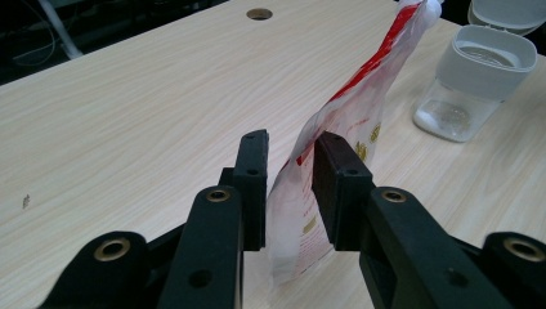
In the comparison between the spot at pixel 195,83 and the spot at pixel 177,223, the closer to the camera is the spot at pixel 177,223.
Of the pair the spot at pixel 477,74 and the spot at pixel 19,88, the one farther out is the spot at pixel 19,88.
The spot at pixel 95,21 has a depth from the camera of 1.688 meters.
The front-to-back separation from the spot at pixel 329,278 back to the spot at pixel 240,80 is 0.163 meters.
